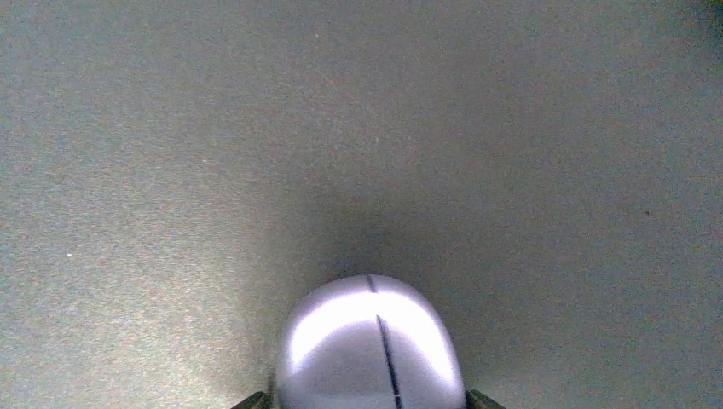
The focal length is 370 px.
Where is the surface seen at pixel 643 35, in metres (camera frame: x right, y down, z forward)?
(0.092, -0.055, 0.118)

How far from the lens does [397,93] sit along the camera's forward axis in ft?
0.37

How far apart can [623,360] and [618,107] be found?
8.2cm

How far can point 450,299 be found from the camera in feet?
0.38

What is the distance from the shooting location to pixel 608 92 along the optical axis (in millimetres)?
117

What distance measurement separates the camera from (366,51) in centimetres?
11.3

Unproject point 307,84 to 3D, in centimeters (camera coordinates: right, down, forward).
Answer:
(-1.5, -3.7, 11.2)

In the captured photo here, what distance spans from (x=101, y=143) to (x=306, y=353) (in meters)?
0.09

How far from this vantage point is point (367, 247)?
0.373 feet

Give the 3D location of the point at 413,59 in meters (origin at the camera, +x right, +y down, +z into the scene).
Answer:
(0.018, -0.045, 0.114)

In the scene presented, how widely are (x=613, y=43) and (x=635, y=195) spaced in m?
0.05

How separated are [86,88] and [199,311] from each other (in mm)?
74

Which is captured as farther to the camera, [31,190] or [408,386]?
[31,190]

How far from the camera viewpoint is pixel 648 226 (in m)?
0.12

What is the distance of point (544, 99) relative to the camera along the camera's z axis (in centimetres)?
11.6

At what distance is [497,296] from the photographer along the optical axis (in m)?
0.12

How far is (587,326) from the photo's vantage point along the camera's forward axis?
118 mm

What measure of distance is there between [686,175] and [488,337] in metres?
0.08

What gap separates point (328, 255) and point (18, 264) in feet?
0.30

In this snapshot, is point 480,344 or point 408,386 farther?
point 480,344

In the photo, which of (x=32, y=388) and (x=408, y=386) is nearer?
(x=408, y=386)
